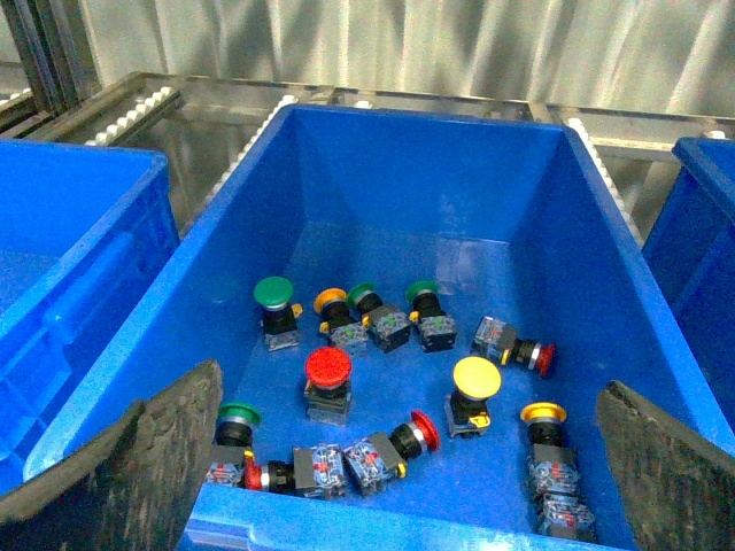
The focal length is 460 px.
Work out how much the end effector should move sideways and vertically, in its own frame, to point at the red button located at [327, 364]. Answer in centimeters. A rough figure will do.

Left: 4 cm, down: 19 cm.

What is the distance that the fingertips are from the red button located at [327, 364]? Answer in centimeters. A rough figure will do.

31 cm.

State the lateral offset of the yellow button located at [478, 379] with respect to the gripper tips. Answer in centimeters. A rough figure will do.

Right: 9 cm.

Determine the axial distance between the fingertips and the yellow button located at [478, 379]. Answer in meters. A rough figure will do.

0.22 m.

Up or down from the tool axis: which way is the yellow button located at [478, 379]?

Down.

